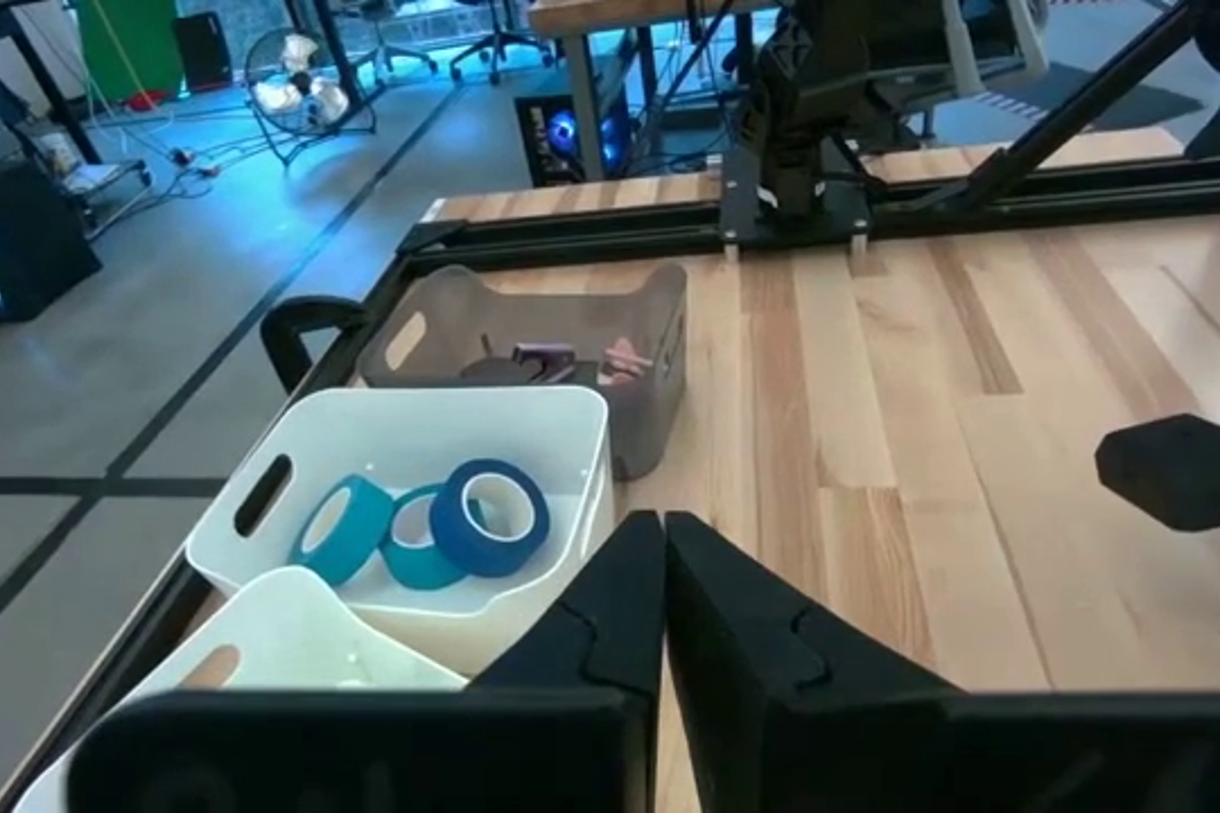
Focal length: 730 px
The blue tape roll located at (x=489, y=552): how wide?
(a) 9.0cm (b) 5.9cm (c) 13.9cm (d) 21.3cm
(b)
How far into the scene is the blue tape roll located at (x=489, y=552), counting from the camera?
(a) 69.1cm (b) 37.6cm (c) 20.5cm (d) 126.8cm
(b)
